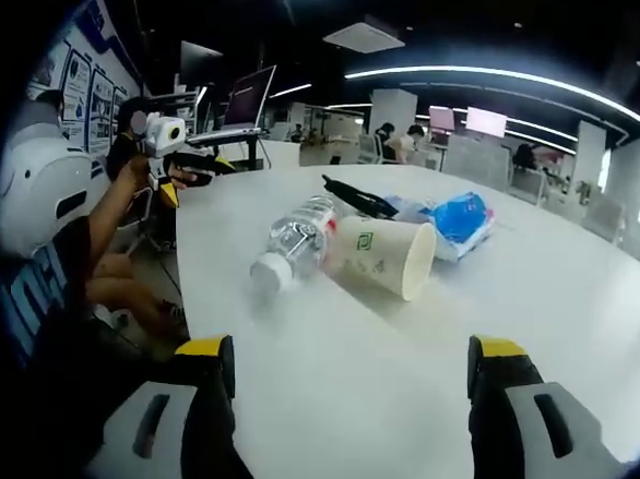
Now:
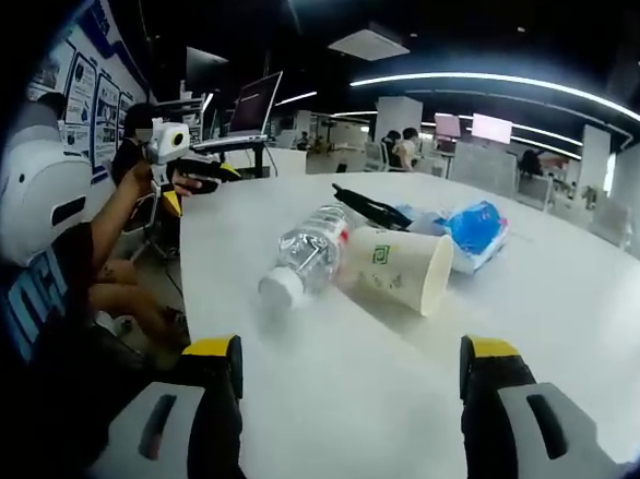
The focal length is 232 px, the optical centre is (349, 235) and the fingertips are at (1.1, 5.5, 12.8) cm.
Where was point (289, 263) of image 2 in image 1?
[279, 249]
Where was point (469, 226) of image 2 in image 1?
[453, 216]
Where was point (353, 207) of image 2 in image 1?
[342, 198]
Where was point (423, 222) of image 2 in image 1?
[409, 211]
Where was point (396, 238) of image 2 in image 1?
[380, 226]
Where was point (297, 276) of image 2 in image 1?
[286, 261]
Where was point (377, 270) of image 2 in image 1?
[361, 256]
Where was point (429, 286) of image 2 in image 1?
[410, 271]
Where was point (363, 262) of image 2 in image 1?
[349, 249]
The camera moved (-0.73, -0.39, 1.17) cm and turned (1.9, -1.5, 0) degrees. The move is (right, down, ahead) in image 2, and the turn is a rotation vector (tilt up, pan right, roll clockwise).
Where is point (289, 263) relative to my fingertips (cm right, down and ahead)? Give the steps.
In image 1: (279, 249)
Lens distortion: small
With the camera's turn undone = (279, 249) rotated by (-1.9, 1.5, 0) degrees = (285, 257)
Parallax in y = 257 − 263 = -6 px, too small to triangulate
Depth by eye ≈ 18.7 cm
Right of the camera = (x − centre x) × depth ÷ focal length = (289 − 349) × 18.7 ÷ 232 = -4.8 cm
Down from the camera = (y − centre y) × depth ÷ focal length = (263 − 235) × 18.7 ÷ 232 = 2.3 cm
From the fingertips = (right, down, depth) − fingertips = (-4.8, 2.3, 18.7) − (1.1, 5.5, 12.8) = (-5.9, -3.2, 5.9) cm
Between the fingers? no
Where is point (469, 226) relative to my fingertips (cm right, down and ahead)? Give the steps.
In image 1: (453, 216)
Lens distortion: small
With the camera's turn undone = (453, 216) rotated by (-1.9, 1.5, 0) degrees = (460, 224)
Parallax in x = 460 − 469 = -9 px, too small to triangulate
Depth by eye ≈ 27.1 cm
Right of the camera ≈ 15.4 cm
Down from the camera ≈ -1.2 cm
From the fingertips = (right, down, depth) − fingertips = (15.4, -1.2, 27.1) − (1.1, 5.5, 12.8) = (14.3, -6.7, 14.3) cm
Between the fingers? no
